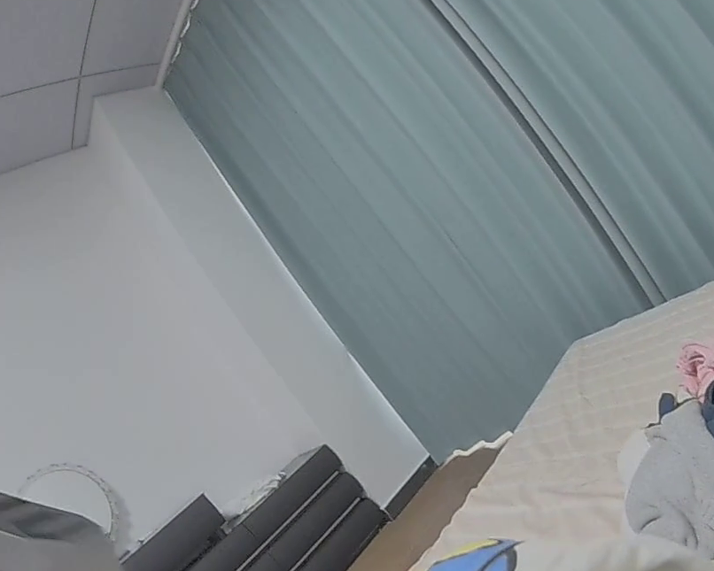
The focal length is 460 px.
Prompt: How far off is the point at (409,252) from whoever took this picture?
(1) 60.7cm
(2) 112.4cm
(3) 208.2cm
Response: 3

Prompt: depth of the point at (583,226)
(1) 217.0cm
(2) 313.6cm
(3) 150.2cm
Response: 3

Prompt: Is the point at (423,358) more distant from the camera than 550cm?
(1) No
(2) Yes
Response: 1

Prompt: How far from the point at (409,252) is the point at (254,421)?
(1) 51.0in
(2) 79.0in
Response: 1

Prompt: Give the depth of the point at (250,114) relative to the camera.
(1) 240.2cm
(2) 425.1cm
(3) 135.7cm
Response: 1

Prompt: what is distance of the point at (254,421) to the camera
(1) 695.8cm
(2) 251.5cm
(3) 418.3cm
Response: 2

